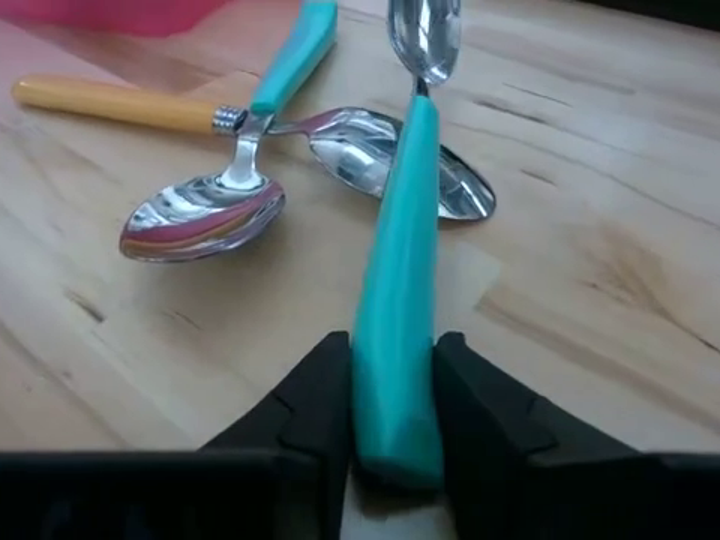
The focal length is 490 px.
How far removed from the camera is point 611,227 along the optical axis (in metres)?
0.135

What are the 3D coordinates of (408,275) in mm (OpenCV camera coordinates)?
(10, 1, 100)

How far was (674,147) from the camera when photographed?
16.2cm

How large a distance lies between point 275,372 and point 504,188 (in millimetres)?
90

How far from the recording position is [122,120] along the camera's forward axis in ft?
0.554

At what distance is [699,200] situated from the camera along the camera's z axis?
14.4 centimetres

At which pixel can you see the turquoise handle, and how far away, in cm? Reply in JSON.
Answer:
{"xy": [393, 270], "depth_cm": 10.0}

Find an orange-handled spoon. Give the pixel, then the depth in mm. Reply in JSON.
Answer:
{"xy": [143, 105], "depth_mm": 162}

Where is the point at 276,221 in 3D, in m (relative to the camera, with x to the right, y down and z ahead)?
(-0.022, -0.013, 0.127)

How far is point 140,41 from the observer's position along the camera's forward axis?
0.734 ft

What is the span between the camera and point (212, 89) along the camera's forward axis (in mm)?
189

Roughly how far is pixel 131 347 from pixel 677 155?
0.171 meters

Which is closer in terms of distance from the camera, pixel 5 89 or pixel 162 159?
pixel 162 159

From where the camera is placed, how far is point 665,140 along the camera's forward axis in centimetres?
16.5

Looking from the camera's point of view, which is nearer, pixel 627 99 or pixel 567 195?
pixel 567 195

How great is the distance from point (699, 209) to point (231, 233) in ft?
0.427

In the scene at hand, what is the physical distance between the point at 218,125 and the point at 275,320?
0.265 feet

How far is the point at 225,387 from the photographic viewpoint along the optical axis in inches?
3.72

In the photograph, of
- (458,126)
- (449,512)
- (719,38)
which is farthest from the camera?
(719,38)
